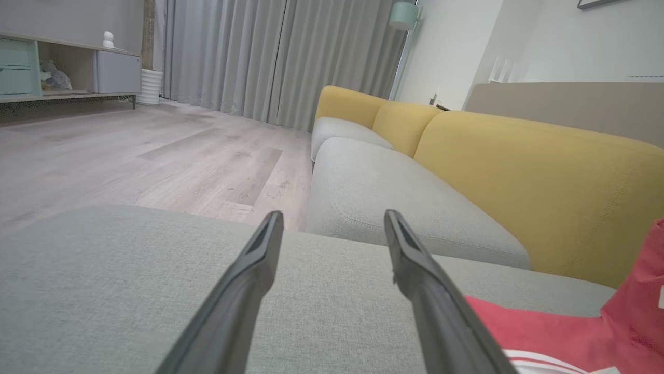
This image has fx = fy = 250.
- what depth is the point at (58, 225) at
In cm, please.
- 28.0 centimeters or so.
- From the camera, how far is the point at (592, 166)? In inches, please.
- The point at (592, 166) sits about 23.8 inches away.
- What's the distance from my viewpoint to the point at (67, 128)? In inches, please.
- The point at (67, 128) sits about 59.0 inches away.
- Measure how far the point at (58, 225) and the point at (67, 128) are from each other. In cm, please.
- Roughly 185.7 centimeters in a straight line.
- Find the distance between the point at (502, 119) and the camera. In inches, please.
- Roughly 39.9 inches.
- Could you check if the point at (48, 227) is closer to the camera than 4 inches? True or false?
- False
